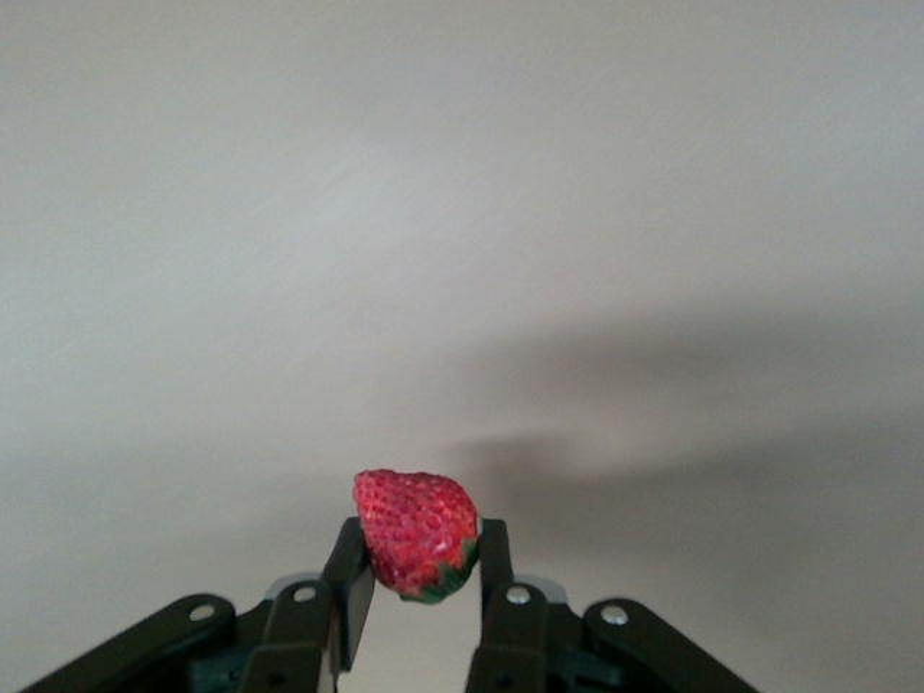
### Would the strawberry go between two walls 7 cm apart?
yes

### Checking: how far is the strawberry from my camera right now? Give it in centimetres.
13.5 cm

